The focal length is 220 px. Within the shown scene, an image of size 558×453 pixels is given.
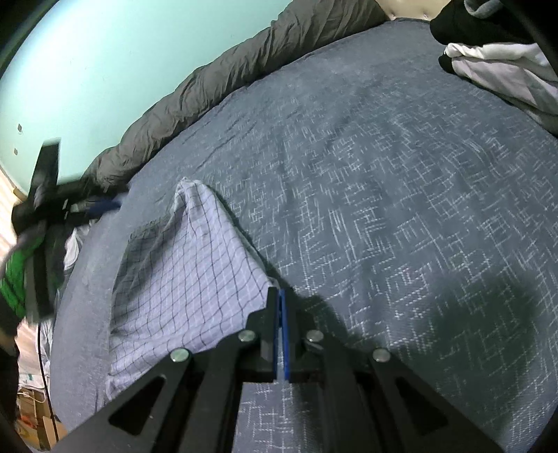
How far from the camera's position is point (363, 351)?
0.089 meters

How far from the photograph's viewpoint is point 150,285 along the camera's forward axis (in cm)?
22.0

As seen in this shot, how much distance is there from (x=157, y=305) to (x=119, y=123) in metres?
1.119

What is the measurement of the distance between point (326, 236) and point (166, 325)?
0.167 metres

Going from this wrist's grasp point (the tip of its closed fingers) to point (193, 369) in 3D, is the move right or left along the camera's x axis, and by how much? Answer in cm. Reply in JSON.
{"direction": "left", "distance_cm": 3.3}

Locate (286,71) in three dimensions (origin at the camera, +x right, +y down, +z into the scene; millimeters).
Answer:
(18, -458, 455)

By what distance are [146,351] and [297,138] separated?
0.272 m

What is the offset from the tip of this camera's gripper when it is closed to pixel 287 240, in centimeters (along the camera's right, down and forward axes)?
(0.5, -3.5, 2.7)

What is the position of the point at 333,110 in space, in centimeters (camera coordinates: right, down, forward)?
(6.5, -15.6, 22.2)

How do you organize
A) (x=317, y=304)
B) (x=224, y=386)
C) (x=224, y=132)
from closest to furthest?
(x=224, y=386), (x=317, y=304), (x=224, y=132)

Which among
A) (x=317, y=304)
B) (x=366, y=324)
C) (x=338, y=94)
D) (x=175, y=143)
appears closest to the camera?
(x=366, y=324)

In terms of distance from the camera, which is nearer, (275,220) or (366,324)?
(366,324)

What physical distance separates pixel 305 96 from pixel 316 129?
132mm

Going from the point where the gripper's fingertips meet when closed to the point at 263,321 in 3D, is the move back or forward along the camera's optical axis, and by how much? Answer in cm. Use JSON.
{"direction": "back", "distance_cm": 3.7}

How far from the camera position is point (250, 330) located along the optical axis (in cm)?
8.6

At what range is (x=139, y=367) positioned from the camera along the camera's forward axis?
14.9 centimetres

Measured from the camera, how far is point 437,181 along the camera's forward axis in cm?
11.0

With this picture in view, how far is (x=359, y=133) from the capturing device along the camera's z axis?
175 millimetres

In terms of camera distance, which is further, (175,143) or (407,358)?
(175,143)

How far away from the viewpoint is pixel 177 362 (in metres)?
0.061

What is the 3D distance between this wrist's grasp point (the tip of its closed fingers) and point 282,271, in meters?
0.021

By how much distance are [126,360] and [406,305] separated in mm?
251

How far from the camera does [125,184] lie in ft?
2.426

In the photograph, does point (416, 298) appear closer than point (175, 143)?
Yes

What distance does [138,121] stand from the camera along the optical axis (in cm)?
67.1

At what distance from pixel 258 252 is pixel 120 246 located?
16.07 inches

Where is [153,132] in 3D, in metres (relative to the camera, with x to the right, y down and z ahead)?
(-0.468, -0.397, 0.626)
